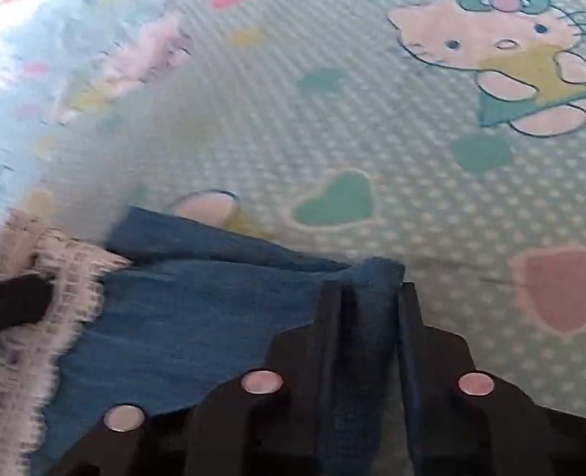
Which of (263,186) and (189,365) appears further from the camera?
(263,186)

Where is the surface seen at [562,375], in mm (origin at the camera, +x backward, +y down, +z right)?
(-108, 42, 75)

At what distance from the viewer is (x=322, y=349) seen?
0.308ft

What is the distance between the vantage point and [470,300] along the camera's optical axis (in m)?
0.129

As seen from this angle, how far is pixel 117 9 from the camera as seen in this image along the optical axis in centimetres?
34.0

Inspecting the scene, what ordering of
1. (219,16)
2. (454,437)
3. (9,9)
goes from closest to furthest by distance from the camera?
(454,437) → (219,16) → (9,9)

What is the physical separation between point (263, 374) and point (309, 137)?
119 mm

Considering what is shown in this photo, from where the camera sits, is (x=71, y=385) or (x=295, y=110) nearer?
(x=71, y=385)

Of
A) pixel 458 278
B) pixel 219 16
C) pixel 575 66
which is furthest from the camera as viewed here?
pixel 219 16

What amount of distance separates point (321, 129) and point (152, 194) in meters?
0.082

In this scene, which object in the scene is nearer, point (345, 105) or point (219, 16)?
point (345, 105)

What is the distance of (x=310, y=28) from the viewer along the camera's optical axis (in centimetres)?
22.3

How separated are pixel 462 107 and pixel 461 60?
0.030 m

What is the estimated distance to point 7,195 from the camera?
0.830 feet

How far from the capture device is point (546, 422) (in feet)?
0.216

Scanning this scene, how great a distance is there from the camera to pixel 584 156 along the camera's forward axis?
5.40 inches

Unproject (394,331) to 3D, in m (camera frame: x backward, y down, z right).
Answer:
(-0.119, 0.026, 0.027)

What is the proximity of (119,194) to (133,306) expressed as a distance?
66 mm

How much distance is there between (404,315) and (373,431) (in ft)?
0.116

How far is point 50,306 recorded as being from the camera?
0.533 ft

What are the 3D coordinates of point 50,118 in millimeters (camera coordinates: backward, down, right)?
(-281, -79, -178)

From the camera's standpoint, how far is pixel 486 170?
0.150 meters

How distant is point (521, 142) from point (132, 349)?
6.39 inches
